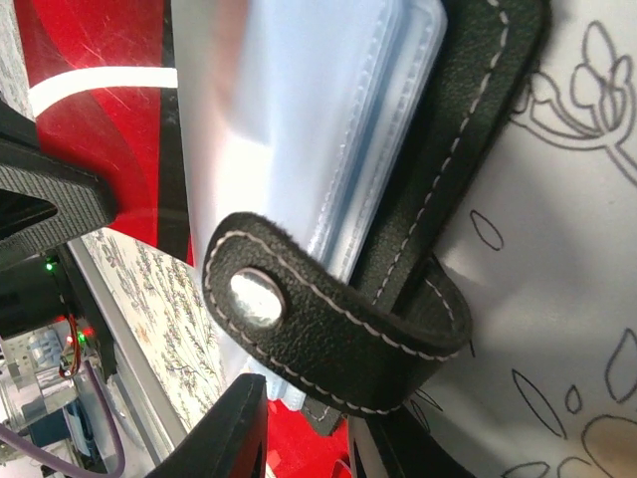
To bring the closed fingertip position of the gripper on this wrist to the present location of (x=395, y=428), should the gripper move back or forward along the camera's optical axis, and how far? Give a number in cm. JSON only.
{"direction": "back", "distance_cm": 3.0}

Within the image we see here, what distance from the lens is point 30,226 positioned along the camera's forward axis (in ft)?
0.415

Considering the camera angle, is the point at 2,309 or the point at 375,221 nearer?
the point at 375,221

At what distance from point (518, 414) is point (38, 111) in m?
0.130

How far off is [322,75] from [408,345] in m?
0.043

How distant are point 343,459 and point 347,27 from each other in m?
0.100

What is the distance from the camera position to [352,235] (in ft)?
0.238

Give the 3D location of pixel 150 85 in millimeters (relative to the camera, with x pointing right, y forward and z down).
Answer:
(-40, 101, -37)

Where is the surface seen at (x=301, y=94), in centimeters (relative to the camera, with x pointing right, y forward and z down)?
(-0.3, 7.2, -2.4)

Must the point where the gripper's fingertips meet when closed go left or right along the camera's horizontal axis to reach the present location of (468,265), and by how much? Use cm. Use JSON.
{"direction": "right", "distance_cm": 2.5}

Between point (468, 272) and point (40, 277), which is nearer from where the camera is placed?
point (468, 272)

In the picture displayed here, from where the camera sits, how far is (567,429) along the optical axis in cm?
6.2

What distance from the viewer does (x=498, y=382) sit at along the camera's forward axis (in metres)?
0.069

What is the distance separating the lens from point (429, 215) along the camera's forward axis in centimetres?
6.5

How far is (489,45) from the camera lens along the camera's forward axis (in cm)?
5.3

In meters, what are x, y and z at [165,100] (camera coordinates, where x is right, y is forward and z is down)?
(-0.037, 0.101, -0.033)

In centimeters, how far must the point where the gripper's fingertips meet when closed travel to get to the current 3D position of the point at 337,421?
1.4

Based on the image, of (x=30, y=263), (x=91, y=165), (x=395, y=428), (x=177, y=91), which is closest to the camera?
(x=395, y=428)

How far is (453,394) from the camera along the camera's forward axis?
0.077 m

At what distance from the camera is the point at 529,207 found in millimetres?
58

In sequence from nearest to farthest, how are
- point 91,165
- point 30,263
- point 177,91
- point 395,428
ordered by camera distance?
point 395,428
point 177,91
point 91,165
point 30,263

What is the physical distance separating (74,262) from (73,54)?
30.9 centimetres

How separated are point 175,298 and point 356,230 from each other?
138 mm

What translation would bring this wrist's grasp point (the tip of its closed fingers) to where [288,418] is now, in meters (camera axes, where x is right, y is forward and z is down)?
(-0.008, 0.033, 0.020)

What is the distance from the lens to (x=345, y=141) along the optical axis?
6.7 centimetres

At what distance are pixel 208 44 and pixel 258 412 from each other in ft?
0.238

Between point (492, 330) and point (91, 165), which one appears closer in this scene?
point (492, 330)
